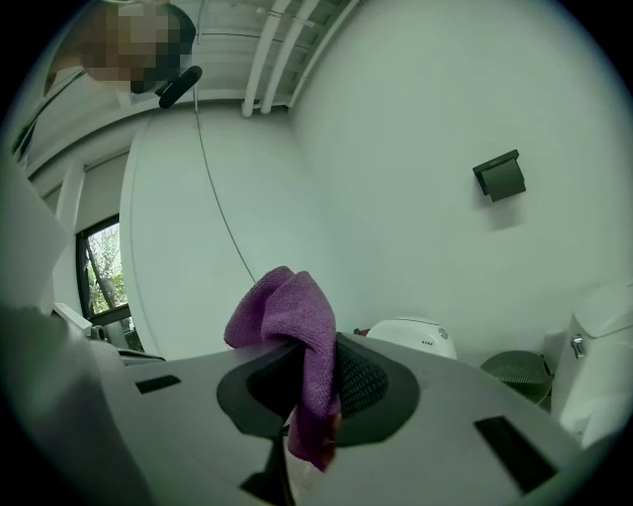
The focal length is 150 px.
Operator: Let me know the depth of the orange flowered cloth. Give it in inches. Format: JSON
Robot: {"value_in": null}
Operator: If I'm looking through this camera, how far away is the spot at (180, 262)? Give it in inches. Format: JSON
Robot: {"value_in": 30.4}
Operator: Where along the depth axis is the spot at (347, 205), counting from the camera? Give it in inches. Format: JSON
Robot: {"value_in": 42.1}
